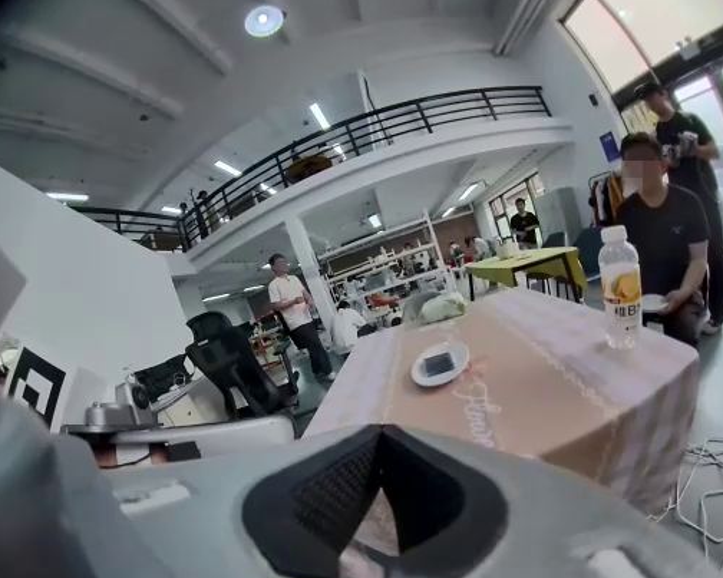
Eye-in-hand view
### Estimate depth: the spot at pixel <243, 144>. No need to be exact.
Approx. 12 ft.

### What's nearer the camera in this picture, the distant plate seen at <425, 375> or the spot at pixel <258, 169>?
The distant plate seen at <425, 375>.

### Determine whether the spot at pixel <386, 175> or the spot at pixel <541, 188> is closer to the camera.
The spot at pixel <386, 175>.

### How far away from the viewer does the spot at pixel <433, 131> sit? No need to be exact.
Approx. 10 ft.

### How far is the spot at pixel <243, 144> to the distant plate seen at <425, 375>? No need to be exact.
Approx. 17 ft.

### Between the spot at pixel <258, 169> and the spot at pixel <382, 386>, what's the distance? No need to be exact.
Approx. 15 ft.

